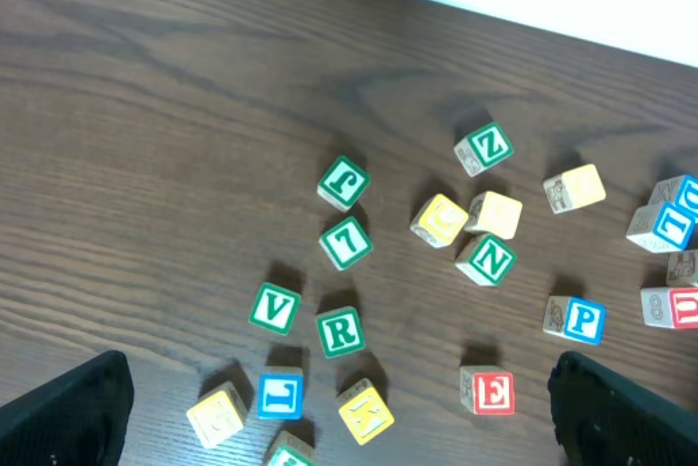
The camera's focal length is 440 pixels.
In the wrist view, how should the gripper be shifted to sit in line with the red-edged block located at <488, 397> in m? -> 0.111 m right / 0.183 m down
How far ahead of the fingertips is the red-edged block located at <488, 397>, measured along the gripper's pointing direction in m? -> ~0.160 m
